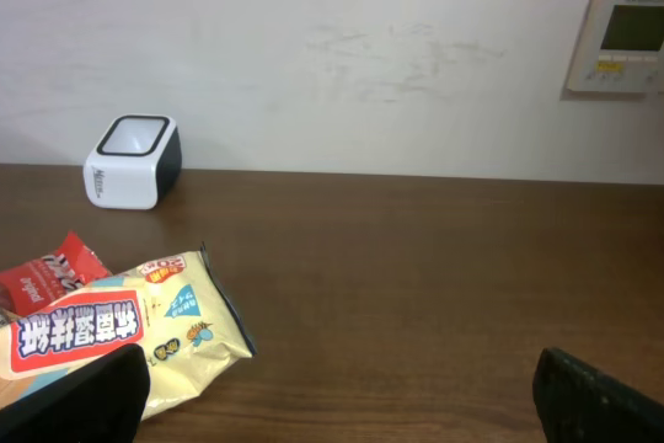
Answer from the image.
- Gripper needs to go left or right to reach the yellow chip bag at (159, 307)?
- Left
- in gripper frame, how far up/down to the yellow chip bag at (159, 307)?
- Down: 4.2in
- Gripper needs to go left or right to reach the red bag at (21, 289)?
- Left
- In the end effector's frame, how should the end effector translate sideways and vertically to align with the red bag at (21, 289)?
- Left: 9.9in, down: 4.2in
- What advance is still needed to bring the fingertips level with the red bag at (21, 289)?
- 7.3in
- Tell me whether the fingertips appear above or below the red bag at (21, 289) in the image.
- Below
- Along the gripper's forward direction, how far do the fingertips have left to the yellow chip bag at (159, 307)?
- 6.5in
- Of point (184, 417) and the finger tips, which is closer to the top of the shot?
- The finger tips
